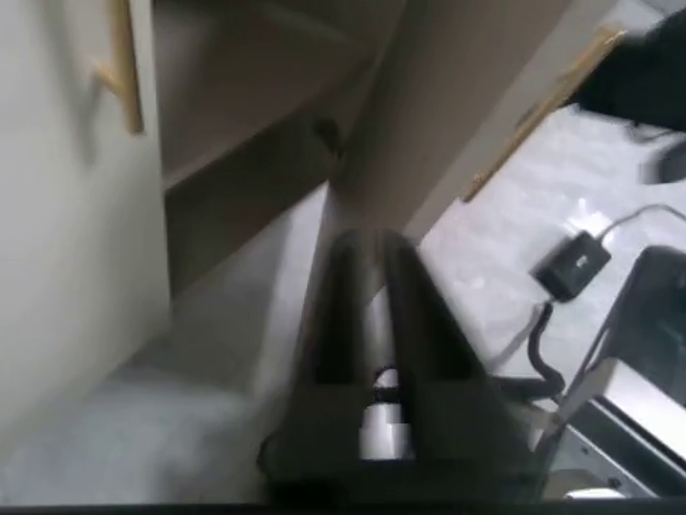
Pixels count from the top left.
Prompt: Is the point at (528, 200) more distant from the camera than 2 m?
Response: No.

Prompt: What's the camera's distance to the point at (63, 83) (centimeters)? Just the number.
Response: 24.3

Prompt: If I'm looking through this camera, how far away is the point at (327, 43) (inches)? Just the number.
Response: 24.3

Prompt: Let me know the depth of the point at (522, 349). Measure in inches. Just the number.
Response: 38.1

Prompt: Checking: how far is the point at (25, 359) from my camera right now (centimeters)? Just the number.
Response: 42.2

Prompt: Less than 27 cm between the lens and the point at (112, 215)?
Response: No.

